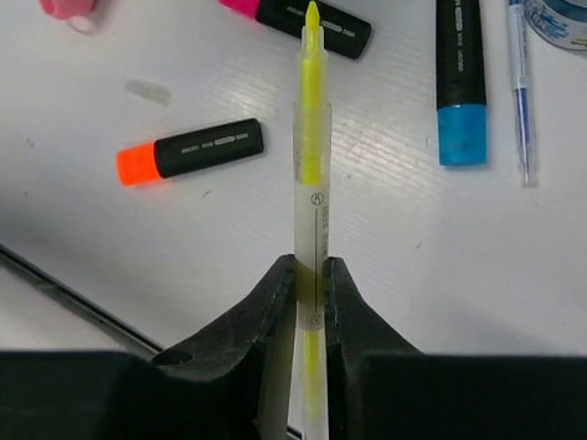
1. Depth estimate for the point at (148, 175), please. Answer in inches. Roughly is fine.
13in
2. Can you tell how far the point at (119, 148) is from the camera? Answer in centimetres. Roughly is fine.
36cm
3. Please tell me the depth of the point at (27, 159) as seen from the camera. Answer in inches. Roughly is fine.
16in
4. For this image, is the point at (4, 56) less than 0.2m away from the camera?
no
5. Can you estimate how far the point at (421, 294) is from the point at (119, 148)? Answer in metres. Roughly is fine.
0.24m
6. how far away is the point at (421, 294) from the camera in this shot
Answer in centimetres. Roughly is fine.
28cm
